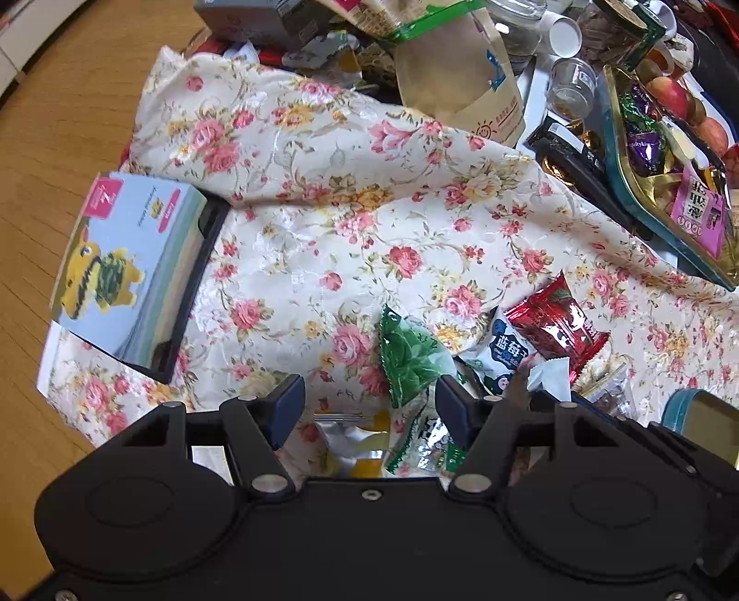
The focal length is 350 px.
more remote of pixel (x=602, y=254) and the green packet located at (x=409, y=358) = pixel (x=602, y=254)
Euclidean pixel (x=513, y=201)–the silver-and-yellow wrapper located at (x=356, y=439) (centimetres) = 22.1
